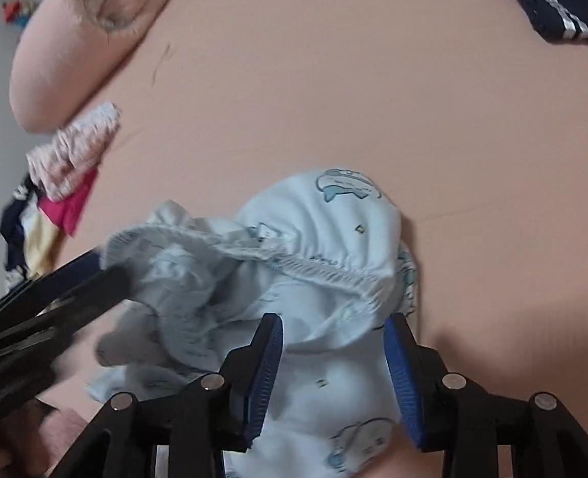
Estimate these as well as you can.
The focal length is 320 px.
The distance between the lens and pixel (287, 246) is 16.5 cm.
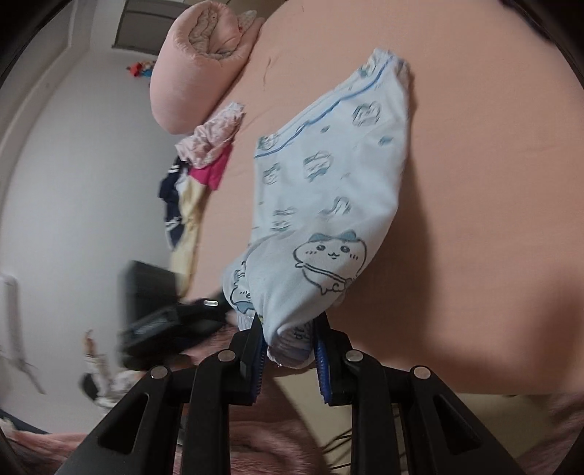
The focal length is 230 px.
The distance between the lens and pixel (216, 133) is 50.9 cm.
